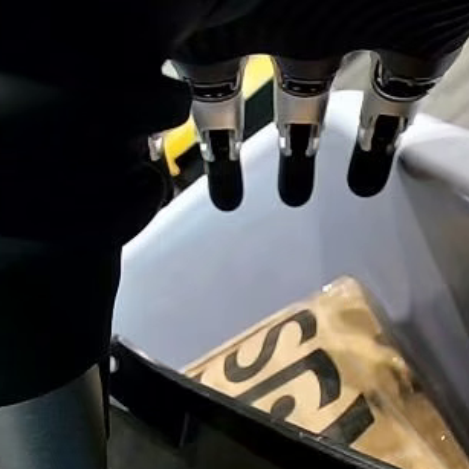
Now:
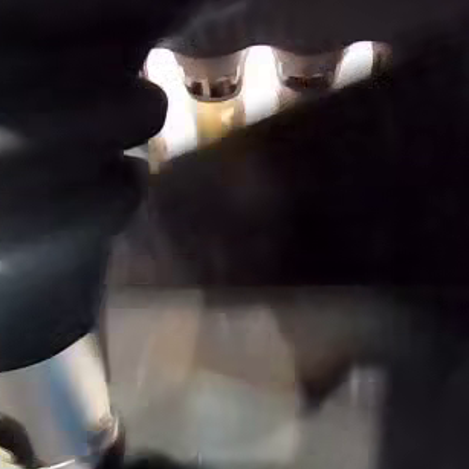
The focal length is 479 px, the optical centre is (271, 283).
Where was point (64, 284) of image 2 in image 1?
on the gripper
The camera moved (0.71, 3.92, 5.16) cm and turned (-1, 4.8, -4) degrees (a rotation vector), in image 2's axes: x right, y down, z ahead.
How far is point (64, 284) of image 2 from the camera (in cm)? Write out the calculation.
Same point in image 1: it moves with the camera, so can't triangulate
Depth ≈ 6.9 cm
